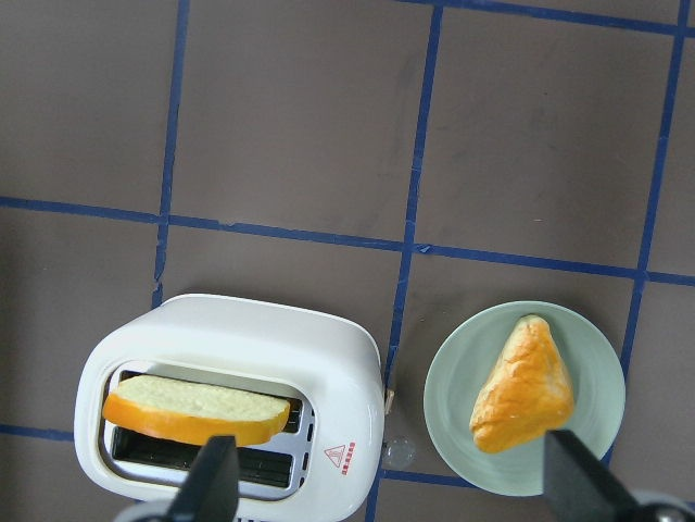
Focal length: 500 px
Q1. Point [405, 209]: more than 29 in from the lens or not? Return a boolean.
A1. false

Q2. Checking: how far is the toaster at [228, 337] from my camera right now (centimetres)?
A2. 37.1 cm

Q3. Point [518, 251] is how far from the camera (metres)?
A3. 0.508 m

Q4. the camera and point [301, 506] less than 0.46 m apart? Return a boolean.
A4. true

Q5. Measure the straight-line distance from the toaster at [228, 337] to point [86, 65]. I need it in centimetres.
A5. 32.1 cm

